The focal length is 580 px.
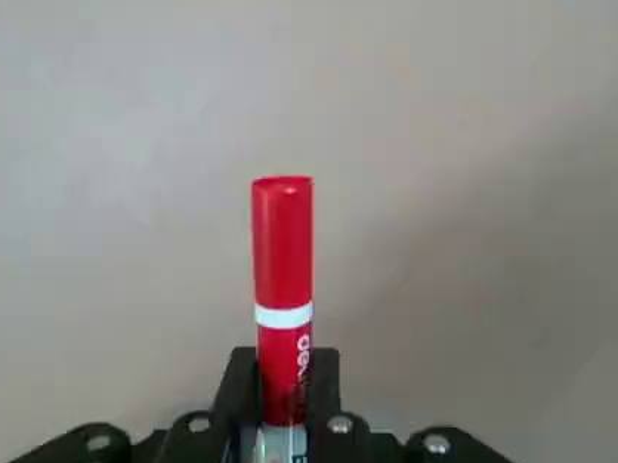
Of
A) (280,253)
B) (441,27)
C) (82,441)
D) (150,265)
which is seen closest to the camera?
(82,441)

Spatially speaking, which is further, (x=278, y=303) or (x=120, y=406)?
(x=120, y=406)

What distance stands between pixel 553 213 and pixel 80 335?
1.195 feet

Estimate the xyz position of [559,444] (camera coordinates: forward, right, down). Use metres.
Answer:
(0.444, 0.191, 0.162)

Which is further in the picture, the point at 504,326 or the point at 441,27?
the point at 504,326

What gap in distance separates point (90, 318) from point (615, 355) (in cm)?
39.6

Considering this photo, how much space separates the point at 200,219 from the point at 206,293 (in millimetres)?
55

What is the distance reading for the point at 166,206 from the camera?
0.424 meters

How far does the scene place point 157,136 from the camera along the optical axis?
41.7 cm

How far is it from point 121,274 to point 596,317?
0.356 metres

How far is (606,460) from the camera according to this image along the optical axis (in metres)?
0.445

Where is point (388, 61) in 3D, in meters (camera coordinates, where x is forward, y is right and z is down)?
(0.407, 0.057, -0.123)

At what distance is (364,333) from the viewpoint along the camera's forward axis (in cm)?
43.4

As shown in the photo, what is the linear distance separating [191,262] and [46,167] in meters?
0.127

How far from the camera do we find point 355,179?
0.419 meters

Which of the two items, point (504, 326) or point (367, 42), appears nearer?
point (367, 42)

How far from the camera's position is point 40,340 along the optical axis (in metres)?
0.439

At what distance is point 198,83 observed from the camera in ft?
1.348

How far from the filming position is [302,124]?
41.4 cm

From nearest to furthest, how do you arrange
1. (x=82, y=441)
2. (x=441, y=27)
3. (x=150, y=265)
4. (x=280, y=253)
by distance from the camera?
(x=82, y=441) < (x=280, y=253) < (x=441, y=27) < (x=150, y=265)

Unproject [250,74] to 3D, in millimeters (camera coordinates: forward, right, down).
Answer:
(409, -42, -114)

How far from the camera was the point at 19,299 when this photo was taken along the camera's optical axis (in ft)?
1.428

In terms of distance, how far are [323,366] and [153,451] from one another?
45 millimetres
